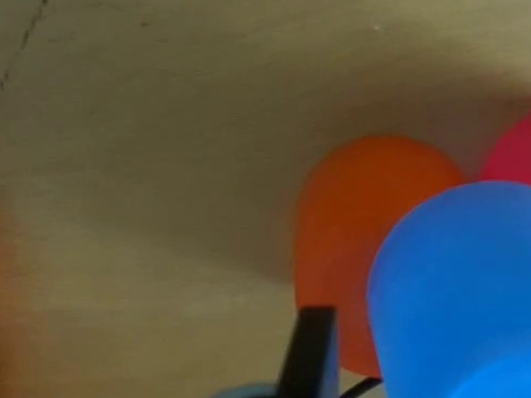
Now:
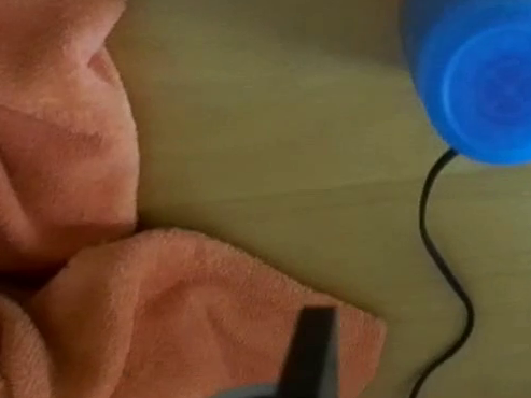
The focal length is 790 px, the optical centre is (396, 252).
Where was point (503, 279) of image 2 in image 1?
out of view
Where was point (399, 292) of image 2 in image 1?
out of view
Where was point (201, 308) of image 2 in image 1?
out of view
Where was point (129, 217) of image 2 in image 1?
out of view
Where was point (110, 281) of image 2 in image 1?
out of view
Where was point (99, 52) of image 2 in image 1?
out of view
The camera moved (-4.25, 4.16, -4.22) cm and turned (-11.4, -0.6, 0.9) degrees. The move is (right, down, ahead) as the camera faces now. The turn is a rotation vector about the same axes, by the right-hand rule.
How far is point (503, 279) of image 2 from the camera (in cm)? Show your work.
Same point in image 1: out of view, so can't triangulate
Depth by eye ≈ 43.9 cm
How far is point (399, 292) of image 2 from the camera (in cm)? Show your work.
Same point in image 1: out of view, so can't triangulate
Depth by eye ≈ 44.2 cm
